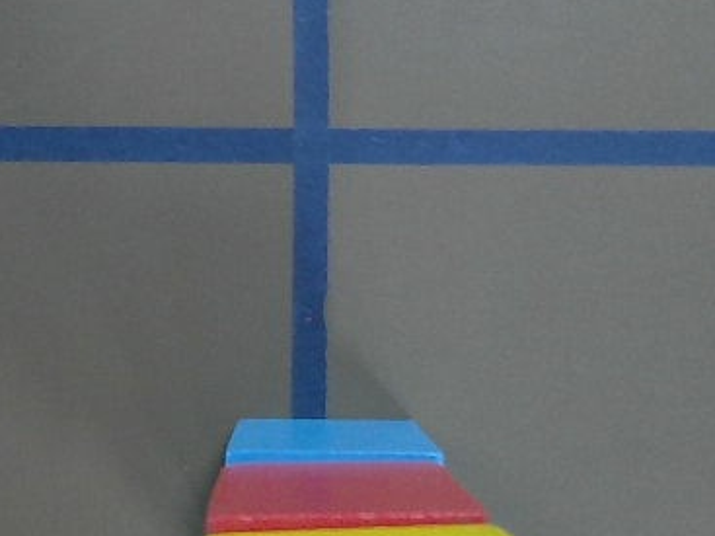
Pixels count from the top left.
- delta depth pixel (133,445) vs pixel (433,533)? In meters, please.
- About 0.097 meters
- delta depth pixel (628,396) vs pixel (402,515)? In meters, please.
- About 0.095 meters
- What's the distance from my viewpoint to pixel (694,353)? In meters, please.
- About 0.262 meters
